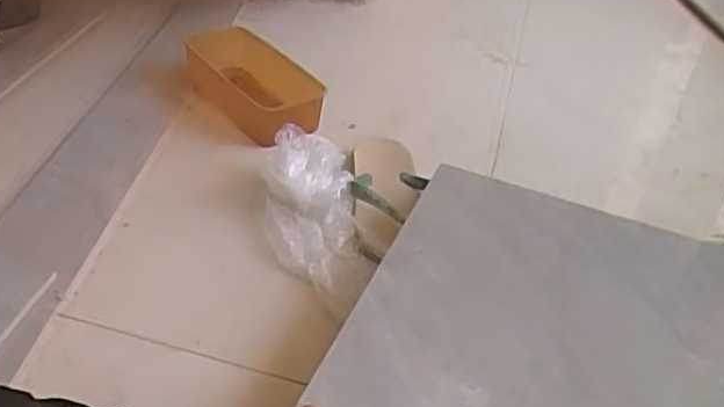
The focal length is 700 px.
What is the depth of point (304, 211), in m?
0.808
